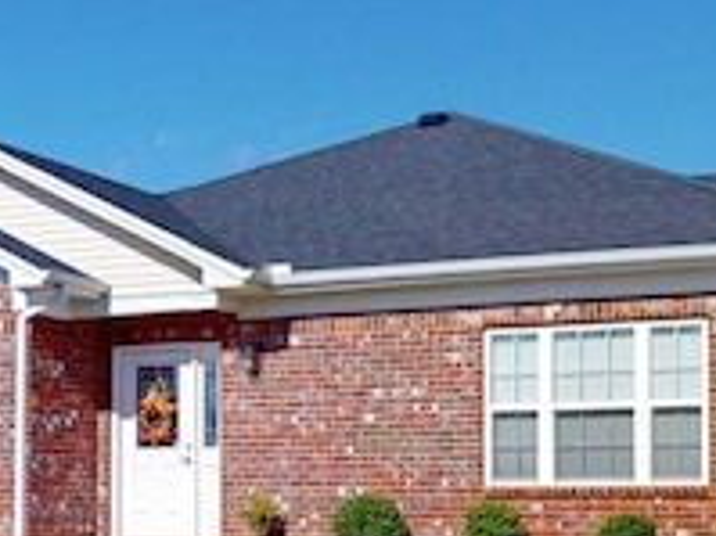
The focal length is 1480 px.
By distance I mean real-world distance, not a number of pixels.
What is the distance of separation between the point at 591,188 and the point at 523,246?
1708 mm

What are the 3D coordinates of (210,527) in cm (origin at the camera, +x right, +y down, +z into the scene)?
(-164, 289, 1625)

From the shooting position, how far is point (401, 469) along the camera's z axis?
50.3 feet

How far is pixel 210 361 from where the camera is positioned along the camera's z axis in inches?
649

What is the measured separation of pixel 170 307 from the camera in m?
16.1

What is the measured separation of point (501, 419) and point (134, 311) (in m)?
4.29

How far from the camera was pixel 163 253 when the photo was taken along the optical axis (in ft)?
53.5

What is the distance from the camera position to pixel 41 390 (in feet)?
52.6

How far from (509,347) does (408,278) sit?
4.07 ft

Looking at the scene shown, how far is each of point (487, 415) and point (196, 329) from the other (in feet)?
11.7

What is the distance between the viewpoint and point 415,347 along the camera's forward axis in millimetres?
15402

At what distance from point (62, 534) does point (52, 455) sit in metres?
0.90

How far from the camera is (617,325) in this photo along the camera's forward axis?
14561mm

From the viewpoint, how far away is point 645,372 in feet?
47.3

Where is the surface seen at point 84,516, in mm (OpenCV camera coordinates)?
(-3108, 2822, 16554)

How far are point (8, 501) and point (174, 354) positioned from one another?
2467 mm

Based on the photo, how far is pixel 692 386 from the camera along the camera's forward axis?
14.2 meters

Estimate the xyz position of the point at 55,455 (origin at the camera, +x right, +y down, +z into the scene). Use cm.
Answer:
(-335, 207, 1617)
